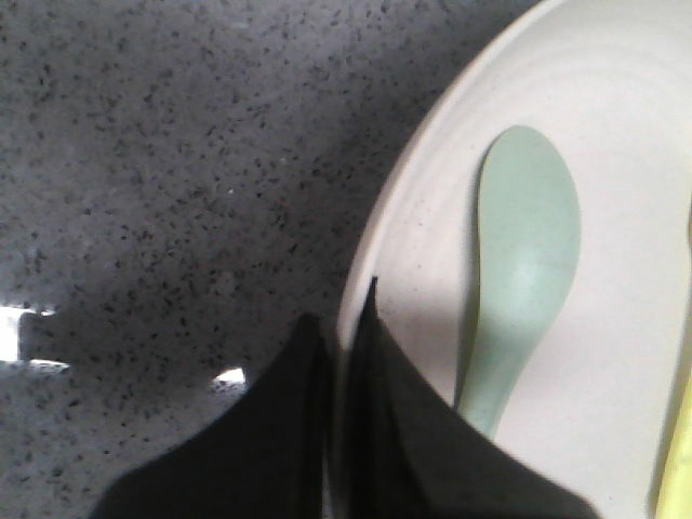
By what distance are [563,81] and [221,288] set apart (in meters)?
0.131

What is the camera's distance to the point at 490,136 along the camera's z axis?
17.3 cm

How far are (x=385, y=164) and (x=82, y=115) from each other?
0.317ft

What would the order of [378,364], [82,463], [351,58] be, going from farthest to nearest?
[351,58] > [82,463] > [378,364]

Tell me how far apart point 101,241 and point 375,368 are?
0.103 metres

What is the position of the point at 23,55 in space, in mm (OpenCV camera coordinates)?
(-92, -51, 152)

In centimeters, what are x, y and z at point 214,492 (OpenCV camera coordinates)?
(-1.4, 2.7, 5.6)

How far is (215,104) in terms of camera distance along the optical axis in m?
0.169

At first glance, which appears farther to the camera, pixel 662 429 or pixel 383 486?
pixel 662 429

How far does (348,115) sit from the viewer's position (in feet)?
0.599

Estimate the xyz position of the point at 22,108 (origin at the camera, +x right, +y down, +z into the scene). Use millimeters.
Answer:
(-92, -36, 152)

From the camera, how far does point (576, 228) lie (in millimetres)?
192

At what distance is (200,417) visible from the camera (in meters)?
0.168

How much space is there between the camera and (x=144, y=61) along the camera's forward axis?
6.38 inches

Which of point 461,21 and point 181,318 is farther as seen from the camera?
point 461,21

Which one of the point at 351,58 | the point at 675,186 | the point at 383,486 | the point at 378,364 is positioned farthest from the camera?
the point at 675,186

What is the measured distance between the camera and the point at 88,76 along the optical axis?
15.7 cm

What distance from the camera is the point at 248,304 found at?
0.564 feet

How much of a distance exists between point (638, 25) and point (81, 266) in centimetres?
19.2

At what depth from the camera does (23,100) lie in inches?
5.99

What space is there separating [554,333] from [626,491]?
77 millimetres

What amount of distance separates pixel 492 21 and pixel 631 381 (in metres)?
0.149

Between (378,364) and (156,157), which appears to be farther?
(156,157)
